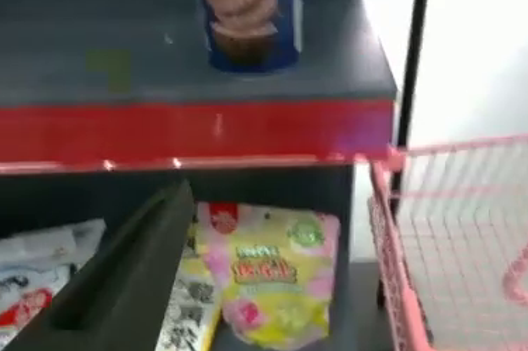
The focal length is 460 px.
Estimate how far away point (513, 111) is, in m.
2.245
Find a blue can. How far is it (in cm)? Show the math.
Position in the image: (246, 16)
Edge pixels: (205, 15), (302, 15)
Size in pixels = 302 - 205 = 97 px
True size ≈ 6.0 cm
Distance = focal length · true size / size in pixels = 460 · 6.0 / 97 = 28.5 cm
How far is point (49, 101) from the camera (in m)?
0.283
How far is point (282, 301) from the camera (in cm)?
58.2
